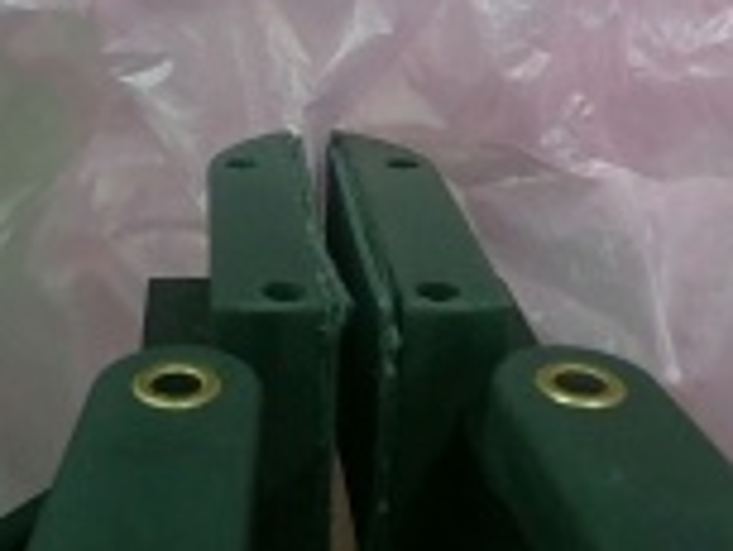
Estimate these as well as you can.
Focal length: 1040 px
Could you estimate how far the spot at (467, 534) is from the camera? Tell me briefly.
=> Maybe 8.4 cm.
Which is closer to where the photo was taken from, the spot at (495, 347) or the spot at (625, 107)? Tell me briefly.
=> The spot at (495, 347) is closer to the camera.
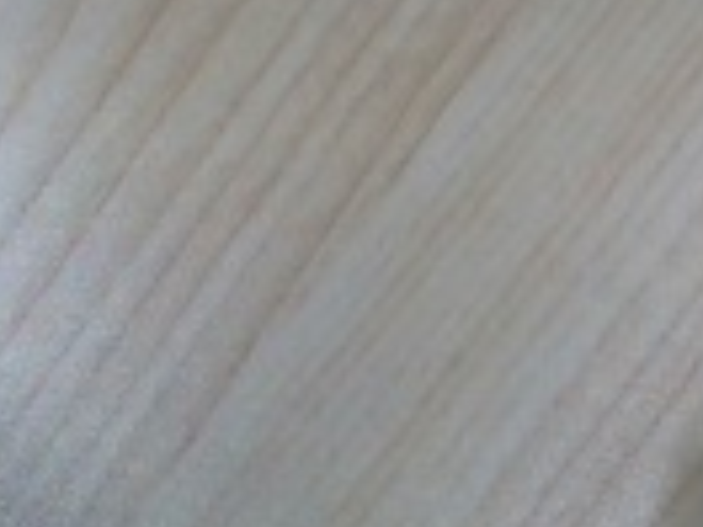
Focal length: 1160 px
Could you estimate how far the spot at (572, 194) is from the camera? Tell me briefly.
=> Maybe 11.9 cm.
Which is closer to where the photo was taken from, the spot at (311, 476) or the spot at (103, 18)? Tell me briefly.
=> The spot at (311, 476) is closer to the camera.
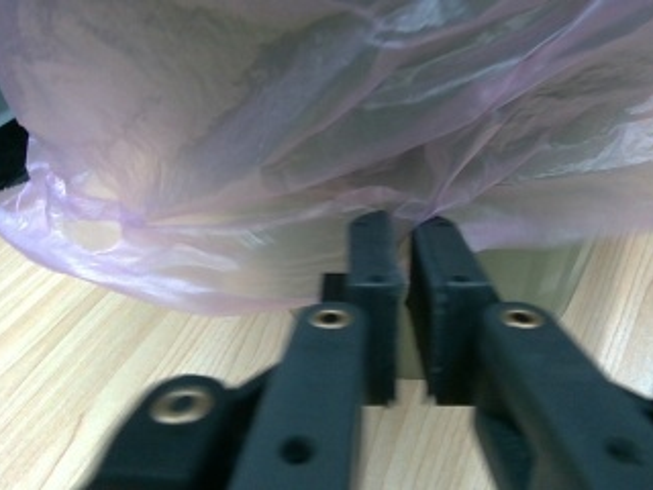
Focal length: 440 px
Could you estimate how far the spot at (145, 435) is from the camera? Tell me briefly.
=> Maybe 5.6 cm.
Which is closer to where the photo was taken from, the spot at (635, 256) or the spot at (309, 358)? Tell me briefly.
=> The spot at (309, 358) is closer to the camera.
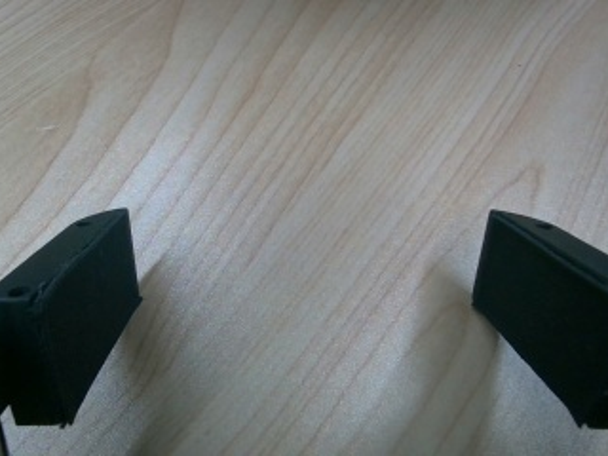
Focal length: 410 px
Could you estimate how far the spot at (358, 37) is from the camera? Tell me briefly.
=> Maybe 14.1 cm.
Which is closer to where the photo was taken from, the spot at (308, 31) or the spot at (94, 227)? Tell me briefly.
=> The spot at (94, 227) is closer to the camera.
